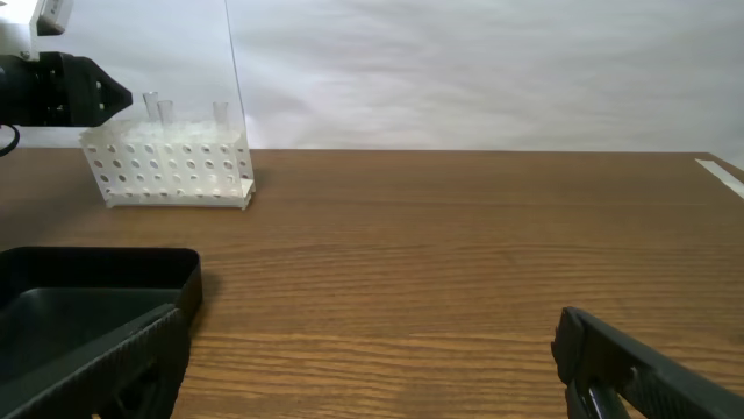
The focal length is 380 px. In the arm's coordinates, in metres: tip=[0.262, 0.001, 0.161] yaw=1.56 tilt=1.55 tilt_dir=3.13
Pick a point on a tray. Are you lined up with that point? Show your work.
Tray: pixel (94, 296)
Spot straight below the gripper: below the image
Gap right in the image ≈ -0.257 m
Gap up in the image ≈ 0.186 m
Image right, in the arm's axes = (cos(yaw), sin(yaw)) = (cos(1.56), sin(1.56)) = (0.011, 1.000)
Image up, in the arm's axes = (-sin(yaw), cos(yaw)) = (-1.000, 0.011)
Move = gap right × image right + gap up × image up = -0.257 × (0.011, 1.000) + 0.186 × (-1.000, 0.011) = (-0.189, -0.255) m
Target = tip + move = (0.262, 0.001) + (-0.189, -0.255) = (0.073, -0.254) m
Distance to move = √((-0.189)² + (-0.255)²) = 0.317 m
Lined up (within 0.02 m)? 0.317 ≥ 0.02, so no
